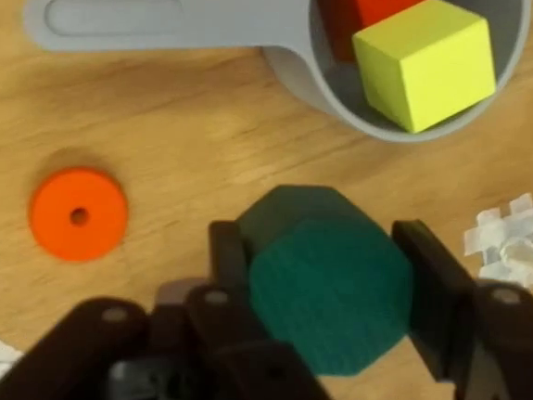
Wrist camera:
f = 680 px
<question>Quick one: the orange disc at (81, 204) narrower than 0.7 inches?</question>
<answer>no</answer>
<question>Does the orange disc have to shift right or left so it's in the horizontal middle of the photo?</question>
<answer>right</answer>
